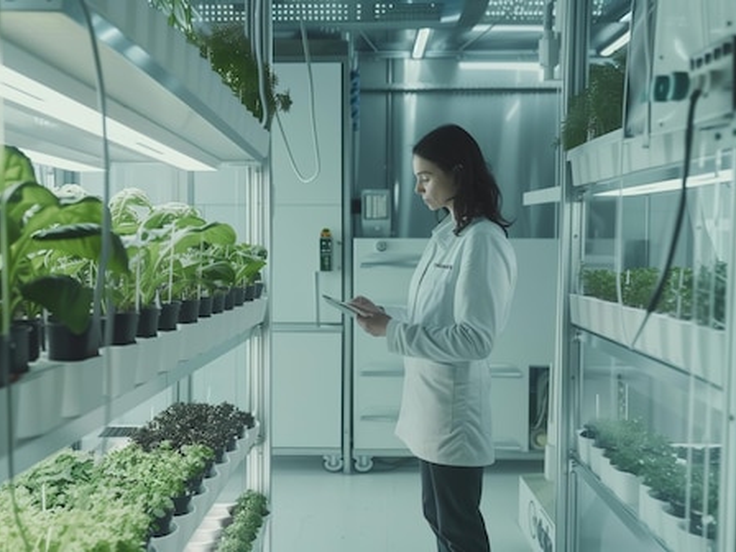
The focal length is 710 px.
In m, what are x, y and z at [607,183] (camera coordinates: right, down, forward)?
(0.73, -0.28, 2.19)

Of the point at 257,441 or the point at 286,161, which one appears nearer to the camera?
the point at 257,441

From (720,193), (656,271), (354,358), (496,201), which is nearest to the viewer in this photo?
(720,193)

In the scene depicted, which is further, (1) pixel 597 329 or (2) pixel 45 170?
(2) pixel 45 170

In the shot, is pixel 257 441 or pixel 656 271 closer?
pixel 656 271

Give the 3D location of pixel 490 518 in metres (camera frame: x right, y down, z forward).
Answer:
(0.61, 1.21, 3.56)

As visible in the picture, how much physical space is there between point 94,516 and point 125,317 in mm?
447

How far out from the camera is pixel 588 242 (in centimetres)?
256

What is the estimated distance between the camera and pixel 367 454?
420 centimetres

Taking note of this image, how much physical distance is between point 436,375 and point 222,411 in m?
0.70

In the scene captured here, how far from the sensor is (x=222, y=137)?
6.23ft

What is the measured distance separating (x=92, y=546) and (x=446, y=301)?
1.40m

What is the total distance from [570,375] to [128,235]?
1648mm

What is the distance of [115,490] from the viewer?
1.55 metres

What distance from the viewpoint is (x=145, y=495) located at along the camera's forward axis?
4.93 ft

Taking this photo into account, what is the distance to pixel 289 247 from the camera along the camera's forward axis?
13.8 ft

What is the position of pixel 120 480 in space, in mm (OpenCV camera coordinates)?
(-575, 475, 1629)

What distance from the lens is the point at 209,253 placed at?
1.80 meters

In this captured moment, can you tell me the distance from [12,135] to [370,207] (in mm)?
2769

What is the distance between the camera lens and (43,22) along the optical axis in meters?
0.92

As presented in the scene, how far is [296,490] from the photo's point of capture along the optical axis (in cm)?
392

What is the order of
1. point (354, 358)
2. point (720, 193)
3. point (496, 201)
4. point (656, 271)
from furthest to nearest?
point (354, 358) > point (496, 201) > point (656, 271) > point (720, 193)

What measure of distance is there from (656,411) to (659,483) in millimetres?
440
